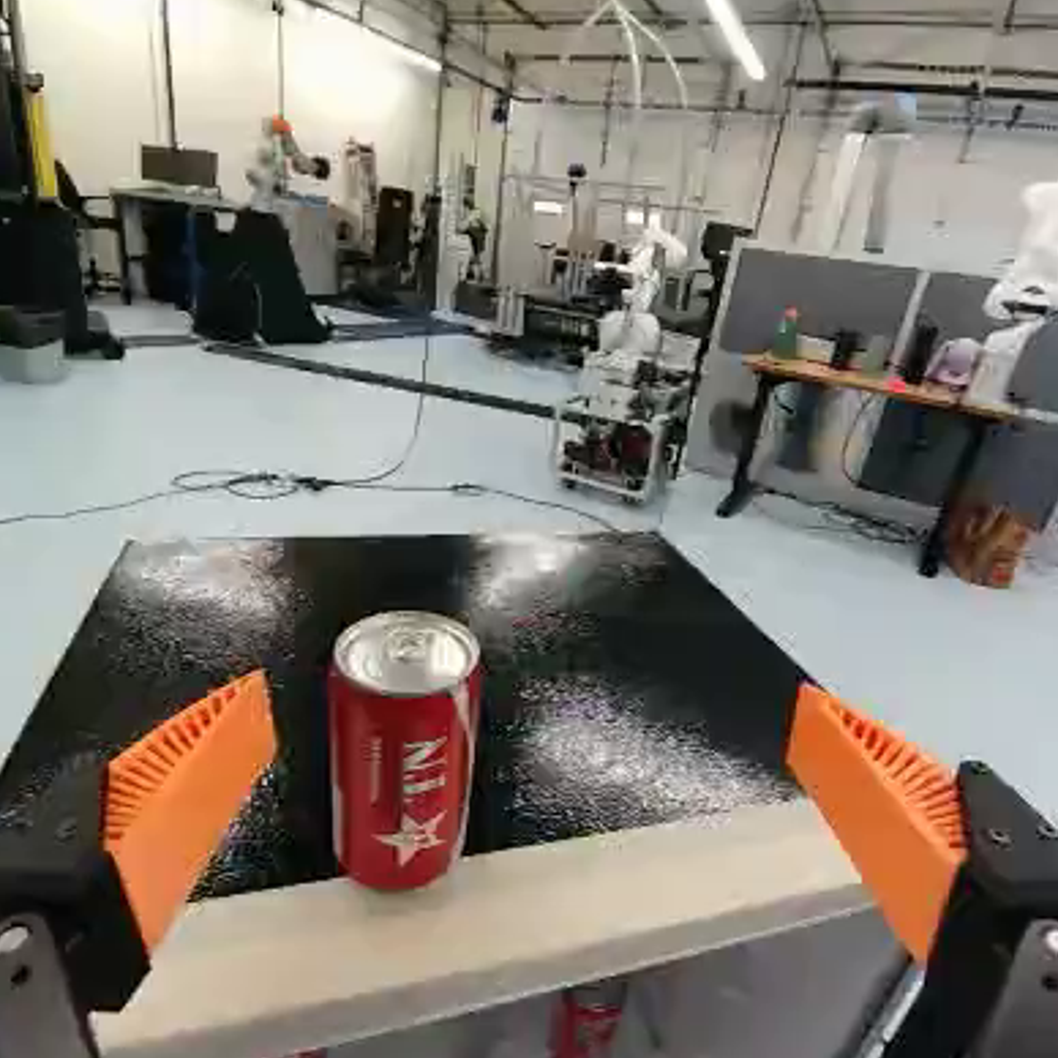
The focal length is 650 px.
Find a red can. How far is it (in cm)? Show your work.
Pixel: (407, 666)
Edge pixels: (331, 749), (473, 749)
Size in the image = 473 - 331 = 142 px
Real size ≈ 6.1 cm
Depth = focal length * real size / size in the image = 650 * 6.1 / 142 = 27.9 cm
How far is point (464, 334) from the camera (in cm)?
701.5
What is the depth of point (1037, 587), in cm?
286.6
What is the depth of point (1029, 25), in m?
6.142
